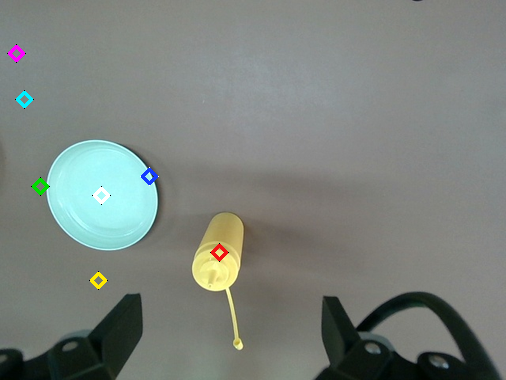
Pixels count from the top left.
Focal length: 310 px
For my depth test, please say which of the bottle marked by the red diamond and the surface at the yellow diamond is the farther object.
It's the surface at the yellow diamond.
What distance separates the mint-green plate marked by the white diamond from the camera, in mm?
Its depth is about 554 millimeters.
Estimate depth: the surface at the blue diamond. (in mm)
About 529 millimeters.
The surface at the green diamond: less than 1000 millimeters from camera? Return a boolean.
true
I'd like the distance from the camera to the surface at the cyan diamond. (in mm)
Around 528 millimeters.
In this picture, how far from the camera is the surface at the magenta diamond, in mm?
Roughly 512 millimeters.
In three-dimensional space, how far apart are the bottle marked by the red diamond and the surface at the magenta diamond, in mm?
~483 millimeters
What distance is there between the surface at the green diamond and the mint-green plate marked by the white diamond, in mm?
About 120 millimeters apart.
